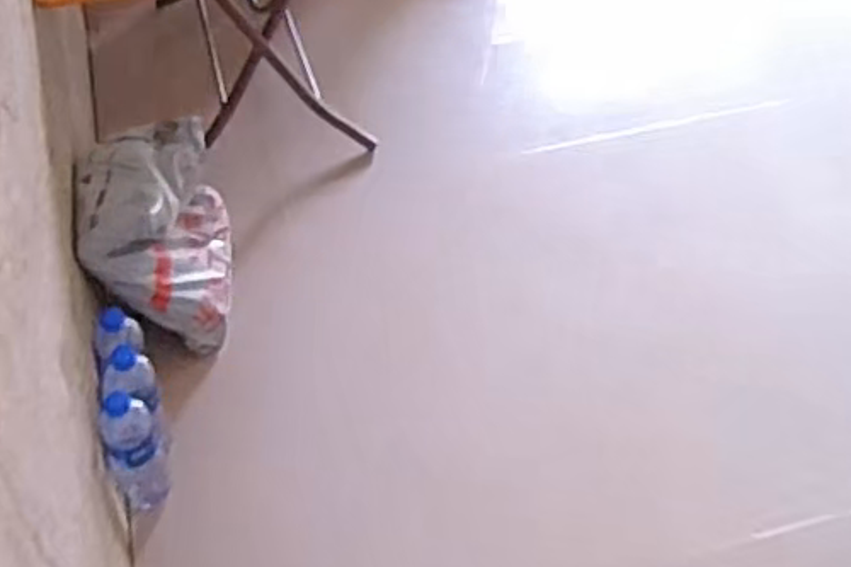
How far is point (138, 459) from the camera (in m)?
1.32
